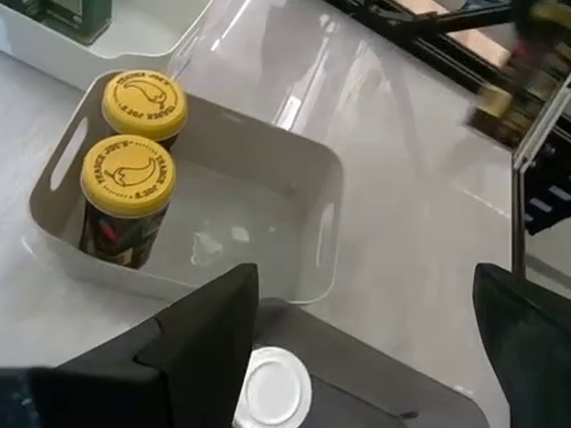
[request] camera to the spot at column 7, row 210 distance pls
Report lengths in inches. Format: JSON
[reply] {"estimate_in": 12.9}
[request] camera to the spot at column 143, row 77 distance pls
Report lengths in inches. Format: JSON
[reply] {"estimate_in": 11.2}
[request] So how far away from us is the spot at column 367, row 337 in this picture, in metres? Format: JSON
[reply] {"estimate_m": 0.380}
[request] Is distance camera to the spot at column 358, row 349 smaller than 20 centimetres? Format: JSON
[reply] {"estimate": false}
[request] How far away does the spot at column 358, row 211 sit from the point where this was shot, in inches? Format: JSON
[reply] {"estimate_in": 17.4}
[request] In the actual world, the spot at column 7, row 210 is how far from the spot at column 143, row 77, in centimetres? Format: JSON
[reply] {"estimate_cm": 14.5}
